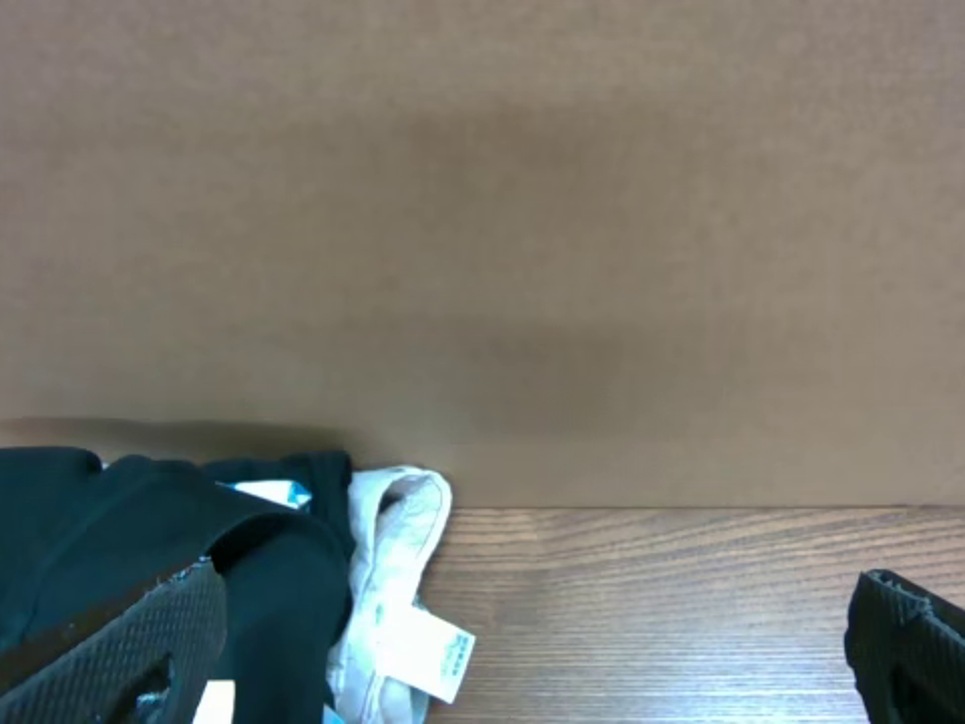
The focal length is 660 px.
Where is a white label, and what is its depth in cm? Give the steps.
Position in the image: (427, 646)
Opposite edges: (379, 631), (463, 669)
Size in the image = sqrt((463 - 379)^2 + (669 - 631)^2) = 92 px
Real size ≈ 5.1 cm
Depth = focal length * real size / size in the image = 660 * 5.1 / 92 = 36.6 cm
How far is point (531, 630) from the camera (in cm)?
43.4
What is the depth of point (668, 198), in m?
0.204
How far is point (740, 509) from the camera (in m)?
0.469
